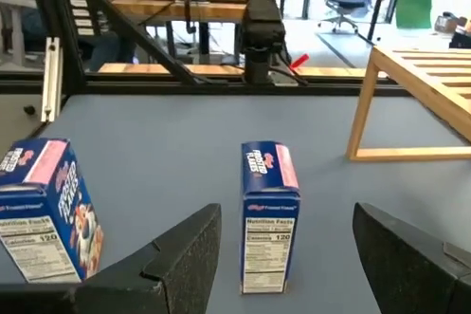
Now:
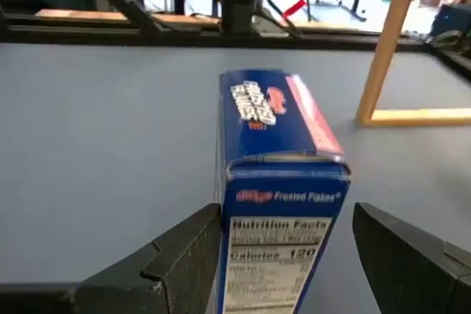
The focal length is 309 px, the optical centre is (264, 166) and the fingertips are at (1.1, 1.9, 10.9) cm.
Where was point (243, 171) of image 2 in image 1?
[251, 196]
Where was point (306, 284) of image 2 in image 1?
[289, 257]
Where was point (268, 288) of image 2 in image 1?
[268, 259]
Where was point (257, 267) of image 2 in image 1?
[260, 244]
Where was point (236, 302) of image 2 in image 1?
[251, 267]
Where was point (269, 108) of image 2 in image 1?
[264, 165]
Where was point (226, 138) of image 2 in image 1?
[244, 179]
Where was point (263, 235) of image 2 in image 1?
[262, 227]
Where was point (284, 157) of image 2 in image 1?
[269, 189]
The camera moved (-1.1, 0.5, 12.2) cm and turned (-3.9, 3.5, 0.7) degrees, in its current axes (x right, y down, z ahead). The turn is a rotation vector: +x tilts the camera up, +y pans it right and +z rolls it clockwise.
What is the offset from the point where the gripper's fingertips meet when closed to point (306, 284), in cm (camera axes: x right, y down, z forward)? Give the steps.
Match in image 1: (289, 257)
Lens distortion: small
Without the rotation = (289, 257) rotated by (3.9, -3.5, -0.7) degrees = (271, 234)
Shift in y = 234 - 284 = -50 px
Pixels from centre = 234 - 166 = 68 px
Depth = (focal length * move down - pixels from centre * move ahead) / shift = (309 * 0.5 - 68 * 12.2) / (-50) = (154.5 - 829.6) / (-50) = -675.1 / (-50) = 13.5 cm
Right of the camera = (x - centre x) * depth / focal length = (306 - 264) * 13.5 / 309 = 1.8 cm
Down from the camera = (y - centre y) * depth / focal length = (284 - 166) * 13.5 / 309 = 5.2 cm
From the fingertips = (right, down, depth) - fingertips = (1.8, 5.2, 13.5) - (1.1, 1.9, 10.9) = (0.7, 3.3, 2.6) cm
Between the fingers? no
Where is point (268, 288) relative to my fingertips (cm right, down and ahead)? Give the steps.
Match in image 1: (268, 259)
Lens distortion: small
Without the rotation = (268, 259) rotated by (3.9, -3.5, -0.7) degrees = (250, 237)
Shift in y = 237 - 288 = -51 px
Pixels from centre = 237 - 166 = 71 px
Depth = (focal length * move down - pixels from centre * move ahead) / shift = (309 * 0.5 - 71 * 12.2) / (-51) = (154.5 - 866.2) / (-51) = -711.7 / (-51) = 14.0 cm
Right of the camera = (x - centre x) * depth / focal length = (268 - 264) * 14.0 / 309 = 0.2 cm
Down from the camera = (y - centre y) * depth / focal length = (288 - 166) * 14.0 / 309 = 5.5 cm
From the fingertips = (right, down, depth) - fingertips = (0.2, 5.5, 14.0) - (1.1, 1.9, 10.9) = (-0.9, 3.6, 3.1) cm
Between the fingers? no
